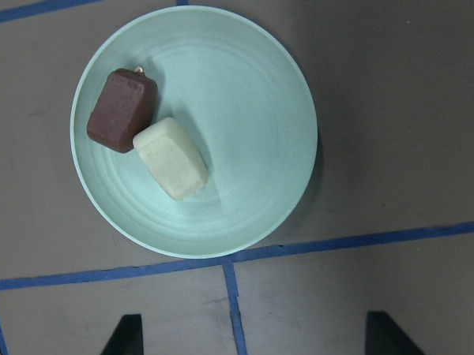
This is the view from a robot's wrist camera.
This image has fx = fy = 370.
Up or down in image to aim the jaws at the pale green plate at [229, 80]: Up.
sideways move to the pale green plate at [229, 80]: 7mm to the left.
